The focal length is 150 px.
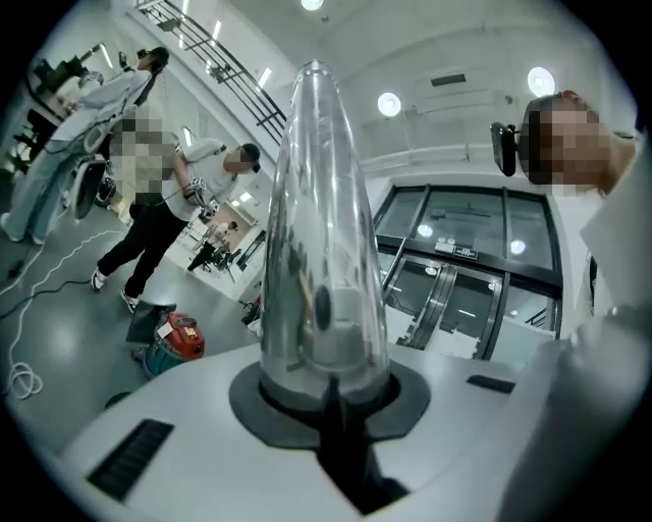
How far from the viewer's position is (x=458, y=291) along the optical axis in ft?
5.66

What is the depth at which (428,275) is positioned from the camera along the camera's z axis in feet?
6.92

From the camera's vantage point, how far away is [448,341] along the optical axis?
1.49 meters

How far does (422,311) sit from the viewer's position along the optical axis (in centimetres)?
187.7

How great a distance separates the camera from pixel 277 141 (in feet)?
9.09

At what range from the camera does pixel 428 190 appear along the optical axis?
3.04m

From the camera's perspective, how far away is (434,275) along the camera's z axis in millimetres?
2049

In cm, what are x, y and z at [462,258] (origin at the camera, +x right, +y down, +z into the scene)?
(204.4, 0.4, 185.1)

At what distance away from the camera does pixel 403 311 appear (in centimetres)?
204.3

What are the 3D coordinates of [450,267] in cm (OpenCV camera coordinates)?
(190.5, 14.3, 194.9)

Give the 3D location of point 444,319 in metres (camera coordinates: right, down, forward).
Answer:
(1.585, 0.813, 1.657)

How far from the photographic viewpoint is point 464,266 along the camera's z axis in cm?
182.7
